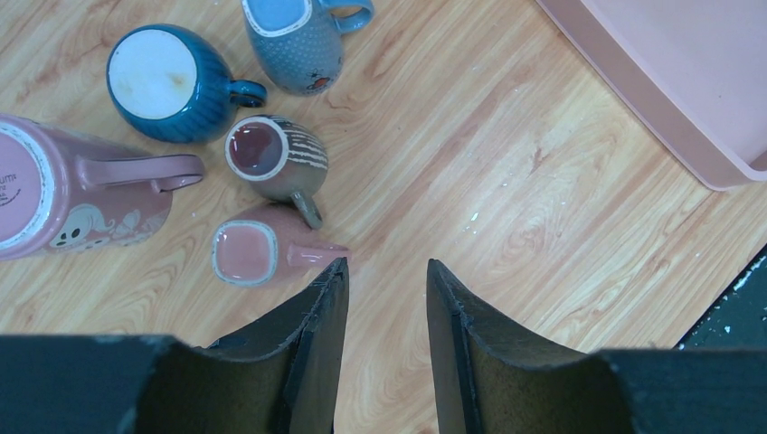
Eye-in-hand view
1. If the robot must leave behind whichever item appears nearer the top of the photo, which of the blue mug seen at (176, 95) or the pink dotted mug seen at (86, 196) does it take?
the pink dotted mug
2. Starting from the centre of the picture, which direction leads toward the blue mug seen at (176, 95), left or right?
left
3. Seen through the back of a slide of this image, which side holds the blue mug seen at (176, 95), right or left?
right
